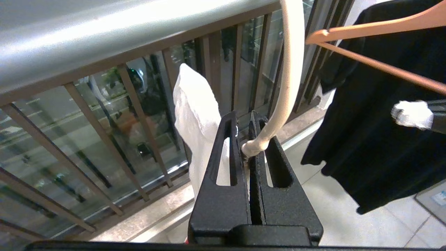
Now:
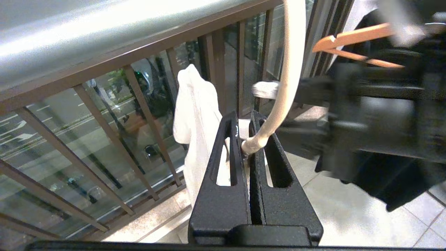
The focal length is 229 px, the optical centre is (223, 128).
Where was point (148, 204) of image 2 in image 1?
[138, 205]
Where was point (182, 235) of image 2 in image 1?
[171, 236]
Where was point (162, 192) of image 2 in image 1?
[153, 193]
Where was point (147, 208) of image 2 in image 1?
[137, 209]
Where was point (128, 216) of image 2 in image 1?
[117, 216]
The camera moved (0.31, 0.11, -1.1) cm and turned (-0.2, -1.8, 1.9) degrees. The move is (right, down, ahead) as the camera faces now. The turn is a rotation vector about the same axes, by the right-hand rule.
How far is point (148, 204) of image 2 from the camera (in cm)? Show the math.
Same point in image 1: (138, 205)
Lens distortion: small
With the camera's turn undone = (138, 205) rotated by (0.2, 1.8, -1.9) degrees = (149, 206)
Disparity in y = 206 - 204 = 2 px, too small to triangulate
Depth ≈ 108.6 cm
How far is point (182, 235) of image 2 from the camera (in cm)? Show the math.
Same point in image 1: (171, 236)
Lens distortion: small
With the camera's turn undone = (171, 236) rotated by (0.2, 1.8, -1.9) degrees = (182, 236)
Disparity in y = 236 - 235 = 1 px, too small to triangulate
Depth ≈ 123.7 cm
